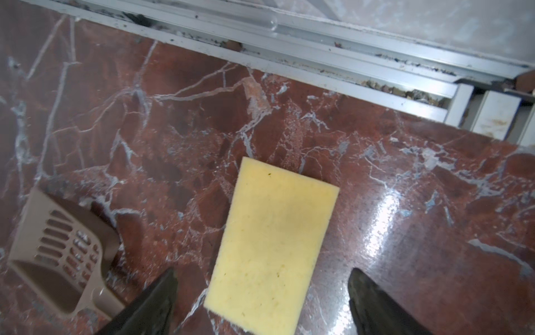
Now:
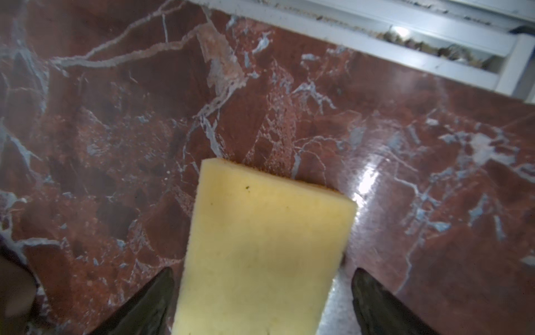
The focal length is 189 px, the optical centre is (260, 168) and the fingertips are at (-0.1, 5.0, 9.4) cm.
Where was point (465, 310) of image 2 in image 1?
[429, 280]
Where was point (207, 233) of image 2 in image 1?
[243, 203]
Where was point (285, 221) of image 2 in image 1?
[292, 196]
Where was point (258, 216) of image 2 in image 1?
[275, 192]
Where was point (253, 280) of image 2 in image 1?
[270, 236]
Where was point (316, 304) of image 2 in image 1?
[312, 256]
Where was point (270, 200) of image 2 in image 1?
[283, 182]
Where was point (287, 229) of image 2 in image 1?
[294, 201]
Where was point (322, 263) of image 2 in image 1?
[315, 226]
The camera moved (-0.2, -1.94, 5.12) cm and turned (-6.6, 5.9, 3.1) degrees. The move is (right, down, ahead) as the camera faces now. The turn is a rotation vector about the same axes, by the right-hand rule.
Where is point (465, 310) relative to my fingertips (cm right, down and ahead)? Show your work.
Match in image 1: (429, 280)
Lens distortion: small
With the camera's turn undone = (429, 280) rotated by (6.6, -5.9, -3.1) degrees = (394, 238)
Disparity in y = 238 - 310 = -72 px
Pixels from centre = 238 - 168 = 70 px
Depth = (focal length * move down - pixels from centre * move ahead) / disparity = (189 * (-1.94) - 70 * 5.12) / (-72) = (-366.66 - 358.4) / (-72) = -725.06 / (-72) = 10.1 cm
Right of the camera: about 11.1 cm
Down from the camera: about 7.1 cm
Offset = (right, down, depth) - fingertips = (11.1, 7.1, 10.1) - (-0.1, 5.0, 9.4) = (11.2, 2.1, 0.7) cm
Between the fingers? no
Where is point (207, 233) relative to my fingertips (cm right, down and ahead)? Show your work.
Match in image 1: (243, 203)
Lens distortion: small
With the camera's turn undone = (243, 203) rotated by (6.6, -5.9, -3.1) degrees = (225, 183)
Disparity in y = 183 - 233 = -50 px
Pixels from centre = 183 - 168 = 15 px
Depth = (focal length * move down - pixels from centre * move ahead) / disparity = (189 * (-1.94) - 15 * 5.12) / (-50) = (-366.66 - 76.8) / (-50) = -443.46 / (-50) = 8.9 cm
Right of the camera: about -2.5 cm
Down from the camera: about 2.8 cm
Offset = (right, down, depth) - fingertips = (-2.5, 2.8, 8.9) - (-0.1, 5.0, 9.4) = (-2.4, -2.2, -0.5) cm
Between the fingers? no
